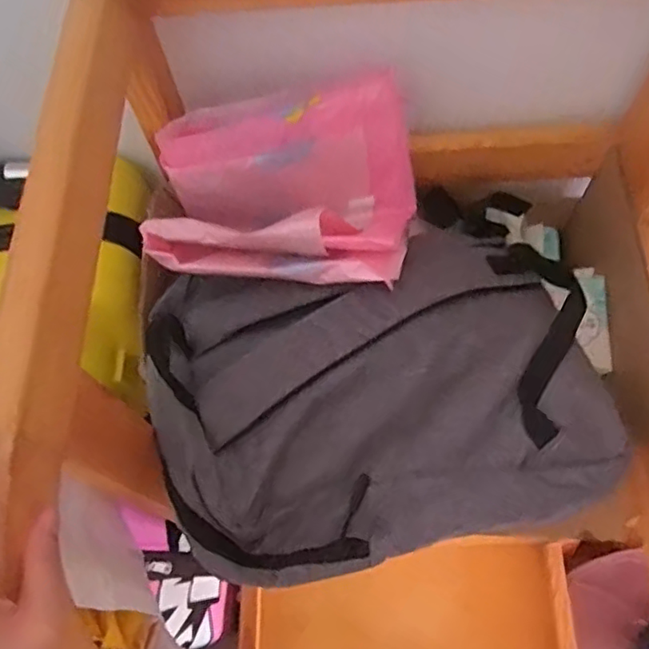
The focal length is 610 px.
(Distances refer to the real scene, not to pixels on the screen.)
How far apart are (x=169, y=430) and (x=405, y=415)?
0.209 m

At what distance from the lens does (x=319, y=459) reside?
53.7 cm

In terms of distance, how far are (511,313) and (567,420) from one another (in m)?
0.109

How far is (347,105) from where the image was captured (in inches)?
23.59

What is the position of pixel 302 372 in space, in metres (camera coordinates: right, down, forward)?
(-0.019, 0.042, 0.534)

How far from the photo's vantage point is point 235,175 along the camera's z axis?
1.988ft

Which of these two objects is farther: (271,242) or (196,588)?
(196,588)

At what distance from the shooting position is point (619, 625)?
3.590 feet

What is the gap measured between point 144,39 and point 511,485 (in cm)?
51.6

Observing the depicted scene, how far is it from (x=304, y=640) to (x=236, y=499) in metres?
0.527

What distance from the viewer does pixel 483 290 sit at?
1.938 feet

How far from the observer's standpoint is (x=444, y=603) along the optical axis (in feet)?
3.098

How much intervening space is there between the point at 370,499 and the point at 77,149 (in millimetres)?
368

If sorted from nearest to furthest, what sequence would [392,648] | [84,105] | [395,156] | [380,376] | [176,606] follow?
[84,105]
[380,376]
[395,156]
[176,606]
[392,648]

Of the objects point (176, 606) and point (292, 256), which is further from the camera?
point (176, 606)

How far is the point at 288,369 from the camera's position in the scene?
0.536 meters

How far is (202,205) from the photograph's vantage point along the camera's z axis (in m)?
0.647

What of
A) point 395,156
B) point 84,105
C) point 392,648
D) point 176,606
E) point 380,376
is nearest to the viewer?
point 84,105

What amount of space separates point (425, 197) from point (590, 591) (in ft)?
2.780

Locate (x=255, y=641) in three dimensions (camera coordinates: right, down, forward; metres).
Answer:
(-0.104, 0.478, 0.919)

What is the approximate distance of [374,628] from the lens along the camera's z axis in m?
0.928

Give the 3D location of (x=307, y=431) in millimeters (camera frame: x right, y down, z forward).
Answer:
(-15, 92, 528)

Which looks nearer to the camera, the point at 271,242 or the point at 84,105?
the point at 84,105
